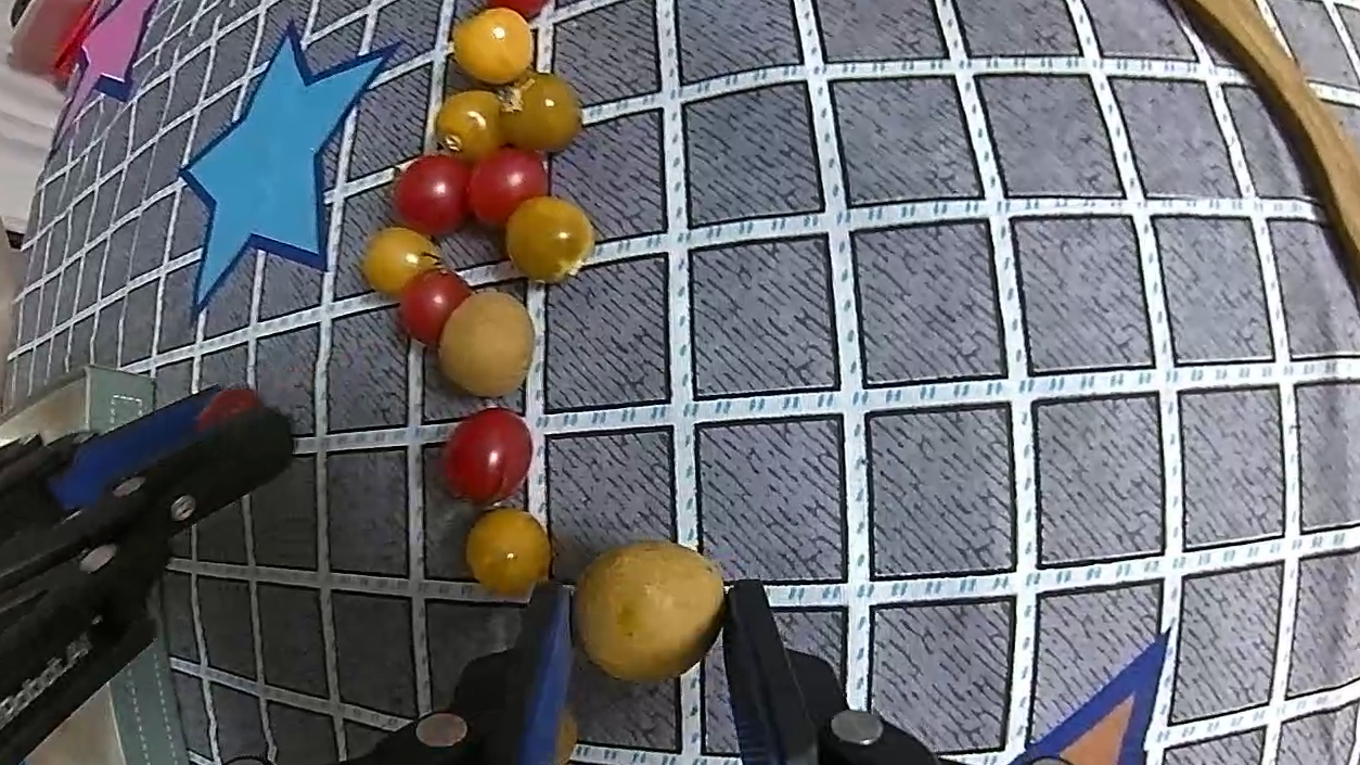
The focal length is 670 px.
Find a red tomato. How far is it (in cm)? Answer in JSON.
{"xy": [488, 451], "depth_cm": 15.1}
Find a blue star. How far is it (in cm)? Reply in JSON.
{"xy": [259, 173], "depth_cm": 21.4}
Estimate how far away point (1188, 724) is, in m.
0.108
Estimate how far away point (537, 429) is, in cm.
16.6
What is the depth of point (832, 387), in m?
0.144
